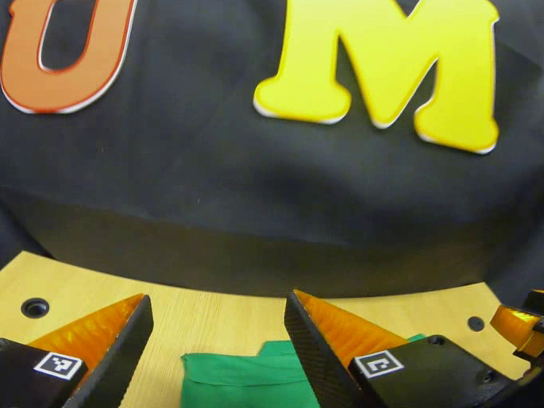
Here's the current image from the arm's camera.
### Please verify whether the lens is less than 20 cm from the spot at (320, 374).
Yes

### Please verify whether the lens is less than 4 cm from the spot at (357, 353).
No

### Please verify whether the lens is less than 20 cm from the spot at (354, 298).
No

